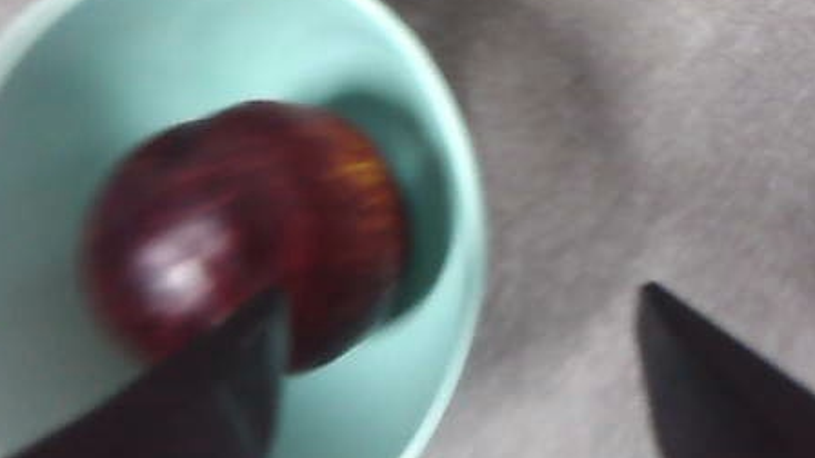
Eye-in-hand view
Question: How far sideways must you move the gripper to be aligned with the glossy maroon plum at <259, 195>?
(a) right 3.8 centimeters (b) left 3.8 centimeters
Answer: b

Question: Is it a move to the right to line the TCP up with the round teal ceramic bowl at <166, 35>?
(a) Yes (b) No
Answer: b

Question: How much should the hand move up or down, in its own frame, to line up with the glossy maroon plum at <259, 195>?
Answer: Up 0.3 centimeters

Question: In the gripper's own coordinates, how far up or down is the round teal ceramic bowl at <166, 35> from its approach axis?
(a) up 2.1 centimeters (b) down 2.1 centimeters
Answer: a

